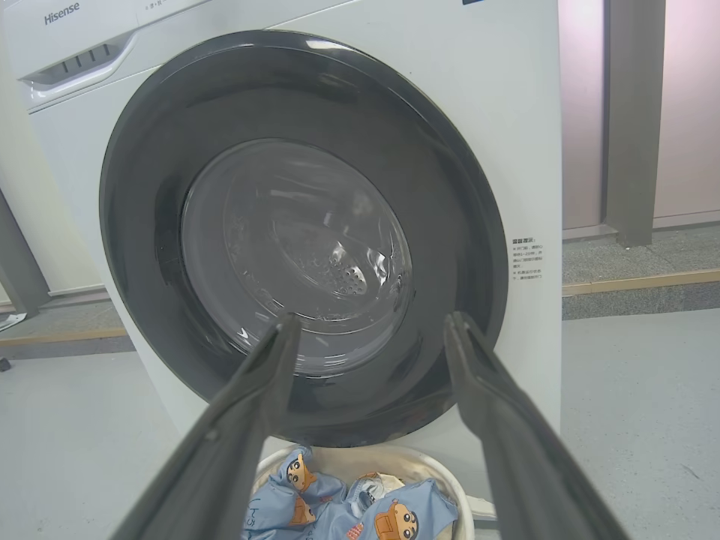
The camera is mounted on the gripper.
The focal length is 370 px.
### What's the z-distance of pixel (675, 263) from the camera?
about 101.2 cm

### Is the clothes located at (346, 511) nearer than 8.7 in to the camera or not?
no

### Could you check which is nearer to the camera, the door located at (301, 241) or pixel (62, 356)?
the door located at (301, 241)

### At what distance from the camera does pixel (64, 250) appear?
about 170.2 cm

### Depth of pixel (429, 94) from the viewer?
about 34.8 cm

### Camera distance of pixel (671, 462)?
about 60.2 cm

